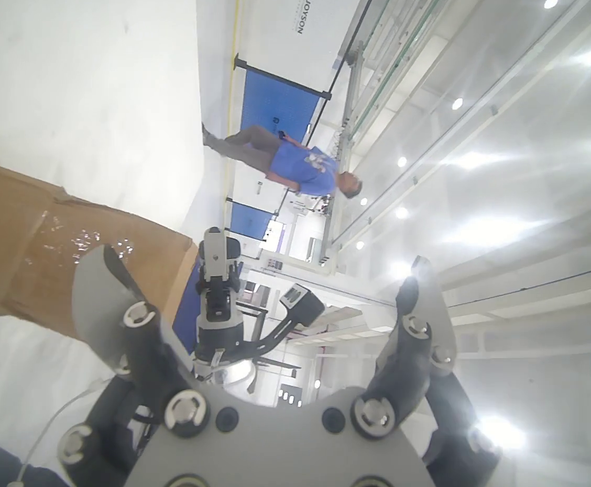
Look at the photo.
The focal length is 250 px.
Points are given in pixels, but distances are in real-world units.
distance from pixel x=149, y=20 to pixel x=75, y=174 is roughly 0.20 metres
The real-world distance between pixel x=547, y=258 and pixel x=435, y=194 is approximately 2.07 metres.
Along the camera's viewing axis, pixel x=149, y=20 is 0.27 metres out.
The distance separating pixel x=478, y=262 and pixel x=429, y=85 is roughly 3.62 metres.
Behind pixel x=75, y=174, at a greater camera distance, sits pixel x=547, y=258, by 3.52 metres.
Pixel x=429, y=85 is at a depth of 5.07 metres.
Pixel x=435, y=194 lies at roughly 5.05 metres from the camera.
